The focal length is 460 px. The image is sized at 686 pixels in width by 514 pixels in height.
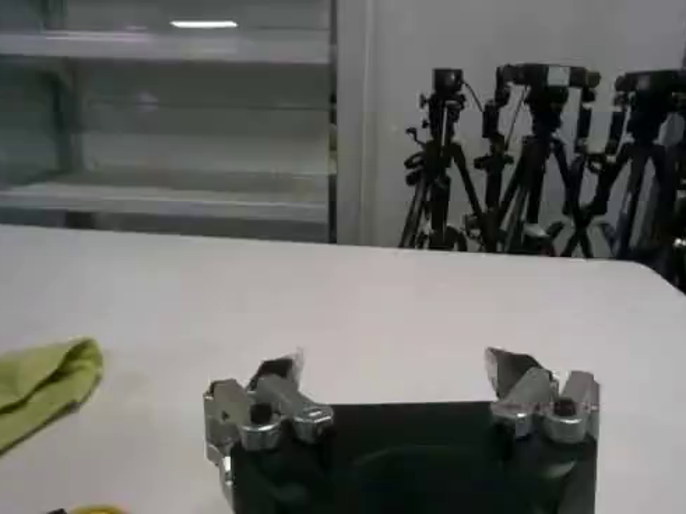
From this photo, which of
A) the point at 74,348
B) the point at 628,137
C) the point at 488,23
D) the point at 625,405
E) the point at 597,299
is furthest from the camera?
the point at 488,23

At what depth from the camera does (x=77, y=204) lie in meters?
1.212

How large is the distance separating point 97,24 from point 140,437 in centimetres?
153.5

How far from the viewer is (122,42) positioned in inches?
42.68

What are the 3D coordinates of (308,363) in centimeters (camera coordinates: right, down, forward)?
(-2.8, 8.7, 38.2)

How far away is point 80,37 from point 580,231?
132.6 centimetres

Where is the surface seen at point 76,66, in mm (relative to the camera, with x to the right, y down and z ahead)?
(-806, -578, 1490)

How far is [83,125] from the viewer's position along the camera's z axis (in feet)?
5.059

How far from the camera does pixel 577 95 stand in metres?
1.401

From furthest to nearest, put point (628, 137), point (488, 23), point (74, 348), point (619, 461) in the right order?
point (488, 23) > point (628, 137) > point (74, 348) > point (619, 461)

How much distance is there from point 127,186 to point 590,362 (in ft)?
4.218

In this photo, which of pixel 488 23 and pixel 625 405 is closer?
pixel 625 405

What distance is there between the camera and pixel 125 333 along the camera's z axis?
1.420 feet

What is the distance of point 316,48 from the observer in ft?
3.424

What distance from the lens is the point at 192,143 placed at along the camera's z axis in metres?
1.500

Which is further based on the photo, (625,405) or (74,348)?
(74,348)

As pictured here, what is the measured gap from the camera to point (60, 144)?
1535mm

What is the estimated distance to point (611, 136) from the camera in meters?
1.269

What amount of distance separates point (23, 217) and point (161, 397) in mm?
1359

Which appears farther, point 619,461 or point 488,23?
point 488,23

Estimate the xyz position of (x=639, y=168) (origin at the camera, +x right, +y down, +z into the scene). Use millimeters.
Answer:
(760, -228, 1118)

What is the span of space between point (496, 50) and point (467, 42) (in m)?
0.100

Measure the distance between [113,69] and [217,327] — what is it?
133.9cm
